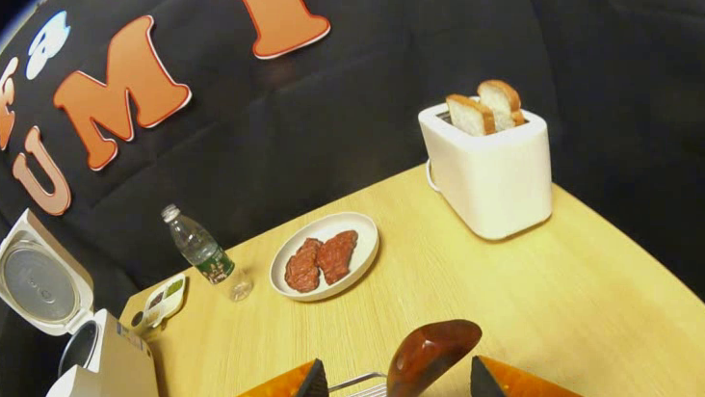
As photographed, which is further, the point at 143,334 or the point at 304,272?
the point at 143,334

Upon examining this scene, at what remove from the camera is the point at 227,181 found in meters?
0.656

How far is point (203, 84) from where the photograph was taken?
54.4 centimetres

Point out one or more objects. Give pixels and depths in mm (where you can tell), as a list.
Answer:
- table (590, 298): 230 mm
- plate (326, 255): 472 mm
- toaster (489, 164): 301 mm
- water bottle (200, 251)
- small divided dish (157, 304): 599 mm

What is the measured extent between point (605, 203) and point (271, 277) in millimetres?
733

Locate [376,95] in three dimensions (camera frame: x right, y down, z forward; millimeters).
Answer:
(43, -239, 602)

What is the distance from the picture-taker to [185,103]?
1.819 feet

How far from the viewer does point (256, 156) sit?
25.10 inches

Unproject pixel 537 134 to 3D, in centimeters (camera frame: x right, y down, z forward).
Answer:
(19.4, -8.4, 28.3)

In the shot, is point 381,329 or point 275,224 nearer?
point 381,329

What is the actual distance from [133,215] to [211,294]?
35.0cm

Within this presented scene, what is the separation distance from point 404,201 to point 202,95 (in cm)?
47.6

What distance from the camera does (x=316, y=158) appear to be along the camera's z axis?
655mm

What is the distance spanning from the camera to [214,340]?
42.6 cm

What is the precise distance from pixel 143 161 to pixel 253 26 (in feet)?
1.343

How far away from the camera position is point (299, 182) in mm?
678

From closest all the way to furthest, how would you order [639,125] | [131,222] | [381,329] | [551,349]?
[551,349] < [381,329] < [639,125] < [131,222]

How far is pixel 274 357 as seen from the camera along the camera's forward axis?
349 mm
